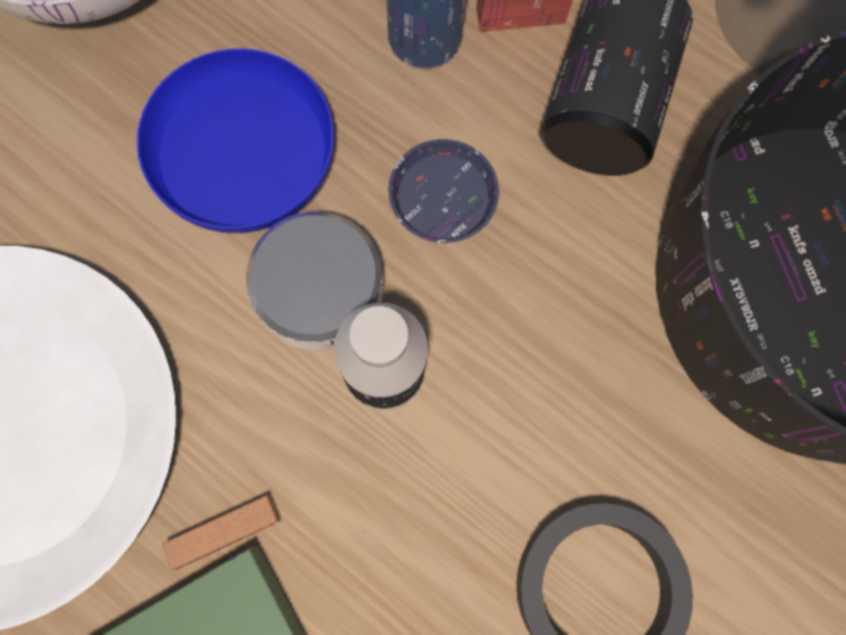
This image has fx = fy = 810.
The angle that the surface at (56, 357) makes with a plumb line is 90 degrees.
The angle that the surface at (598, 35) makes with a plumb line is 53 degrees.
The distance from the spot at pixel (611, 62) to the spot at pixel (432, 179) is 14 cm.
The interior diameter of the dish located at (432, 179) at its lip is 7 cm.
